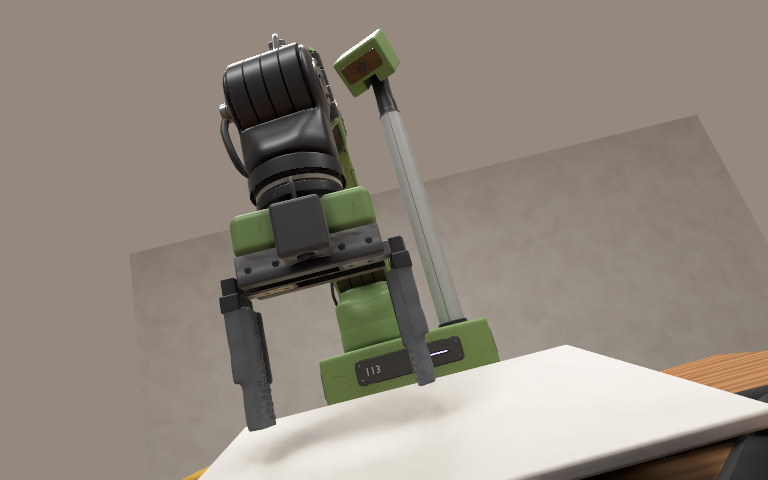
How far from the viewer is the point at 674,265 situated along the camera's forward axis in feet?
20.66

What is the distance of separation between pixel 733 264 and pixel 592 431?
779.6 cm

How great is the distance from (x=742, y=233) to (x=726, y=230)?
22.3cm

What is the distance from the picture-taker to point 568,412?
8.97 inches

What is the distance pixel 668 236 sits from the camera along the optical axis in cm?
642.9

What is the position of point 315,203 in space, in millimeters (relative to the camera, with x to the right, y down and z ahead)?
(-42, -22, 269)

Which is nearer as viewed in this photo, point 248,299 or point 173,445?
point 248,299

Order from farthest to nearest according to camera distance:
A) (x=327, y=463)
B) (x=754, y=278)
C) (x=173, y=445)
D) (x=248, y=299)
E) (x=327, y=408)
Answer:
1. (x=754, y=278)
2. (x=173, y=445)
3. (x=327, y=408)
4. (x=248, y=299)
5. (x=327, y=463)

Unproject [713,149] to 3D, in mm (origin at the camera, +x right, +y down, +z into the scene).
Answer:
(5089, -1398, 6836)

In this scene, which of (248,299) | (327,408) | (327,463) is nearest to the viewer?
(327,463)

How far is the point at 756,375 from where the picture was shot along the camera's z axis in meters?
0.41

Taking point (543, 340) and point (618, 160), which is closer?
point (543, 340)

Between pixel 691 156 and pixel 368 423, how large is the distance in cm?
817.9

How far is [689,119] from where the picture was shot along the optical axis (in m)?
7.00

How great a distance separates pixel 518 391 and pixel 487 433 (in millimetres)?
65

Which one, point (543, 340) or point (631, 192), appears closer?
point (543, 340)

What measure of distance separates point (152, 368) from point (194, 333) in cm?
69.5

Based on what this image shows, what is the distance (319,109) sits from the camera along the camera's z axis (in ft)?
1.06

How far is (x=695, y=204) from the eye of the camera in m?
6.57

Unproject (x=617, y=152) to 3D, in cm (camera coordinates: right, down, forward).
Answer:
(361.6, -135.5, 685.4)

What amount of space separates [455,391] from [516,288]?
6226 mm

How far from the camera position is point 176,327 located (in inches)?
243.21

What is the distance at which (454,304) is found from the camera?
0.88 meters
